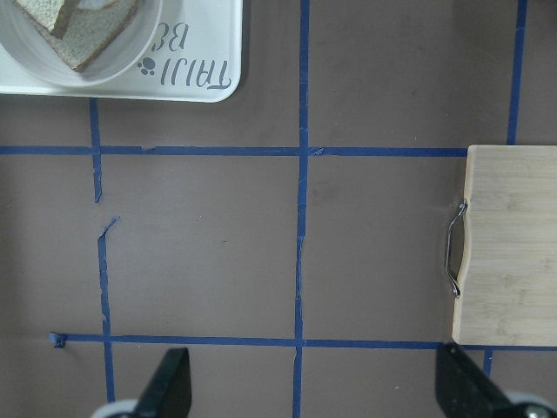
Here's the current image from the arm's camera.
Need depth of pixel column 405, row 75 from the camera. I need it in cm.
45 cm
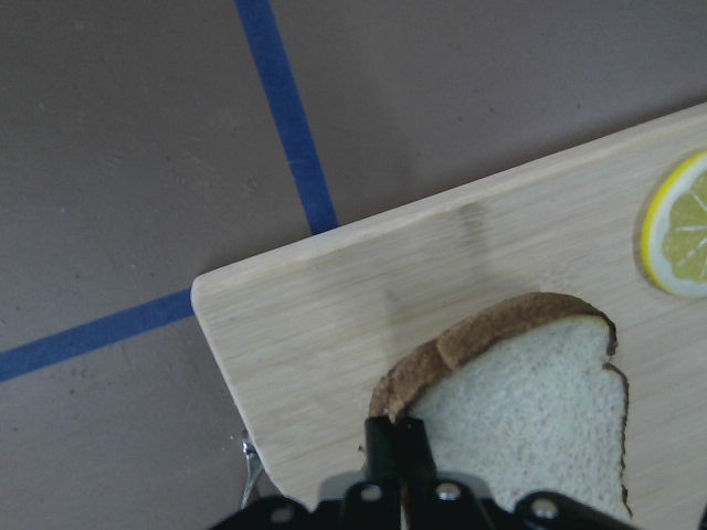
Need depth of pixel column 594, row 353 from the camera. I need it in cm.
16 cm
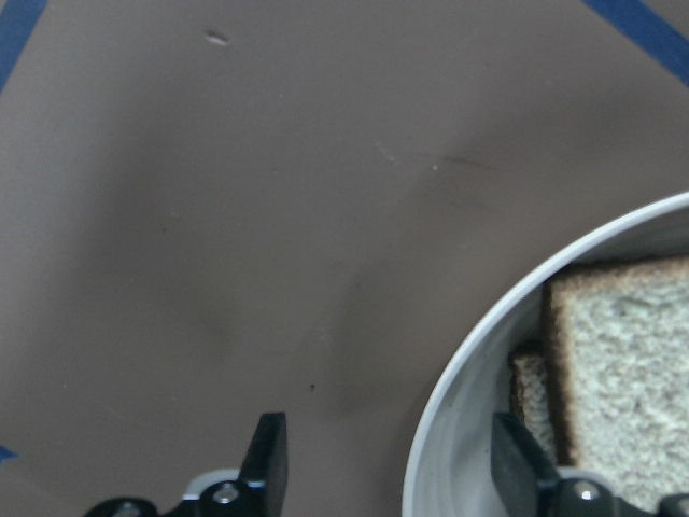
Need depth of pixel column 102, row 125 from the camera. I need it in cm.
15 cm
